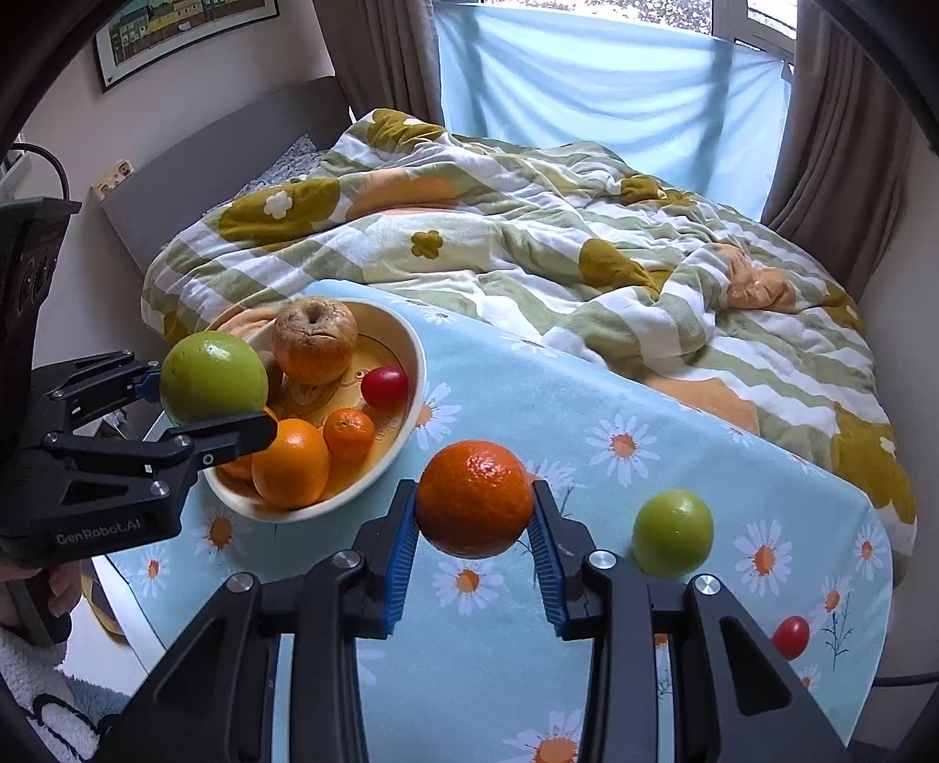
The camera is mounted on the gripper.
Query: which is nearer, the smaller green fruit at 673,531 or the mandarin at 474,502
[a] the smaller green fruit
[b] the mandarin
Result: b
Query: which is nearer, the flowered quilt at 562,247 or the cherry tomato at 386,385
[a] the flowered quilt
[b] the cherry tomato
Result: b
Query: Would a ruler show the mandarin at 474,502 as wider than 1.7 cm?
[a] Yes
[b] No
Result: a
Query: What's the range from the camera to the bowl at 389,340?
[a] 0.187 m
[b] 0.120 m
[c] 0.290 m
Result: c
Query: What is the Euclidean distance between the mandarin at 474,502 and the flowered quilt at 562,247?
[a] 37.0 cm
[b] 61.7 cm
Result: b
